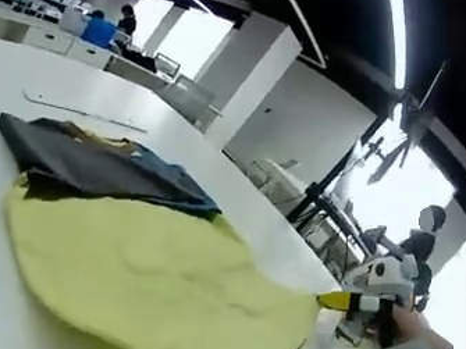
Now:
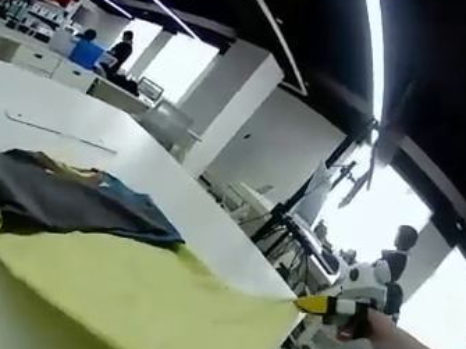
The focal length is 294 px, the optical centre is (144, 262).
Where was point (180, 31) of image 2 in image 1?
[192, 5]
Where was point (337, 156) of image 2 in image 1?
[370, 135]
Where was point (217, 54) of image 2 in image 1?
[232, 28]
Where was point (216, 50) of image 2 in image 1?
[231, 24]
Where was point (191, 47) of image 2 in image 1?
[204, 22]
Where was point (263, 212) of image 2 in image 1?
[292, 189]
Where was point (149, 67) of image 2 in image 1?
[163, 43]
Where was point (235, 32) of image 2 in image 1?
[250, 5]
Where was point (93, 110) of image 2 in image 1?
[112, 85]
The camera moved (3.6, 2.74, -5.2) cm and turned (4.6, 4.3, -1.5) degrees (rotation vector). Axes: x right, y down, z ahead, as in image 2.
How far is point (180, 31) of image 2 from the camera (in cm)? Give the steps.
In image 1: (192, 5)
Lens distortion: too large to triangulate
Depth ≈ 502.5 cm
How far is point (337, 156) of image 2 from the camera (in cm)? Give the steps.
In image 1: (370, 135)
Lens distortion: too large to triangulate
Depth ≈ 92.1 cm
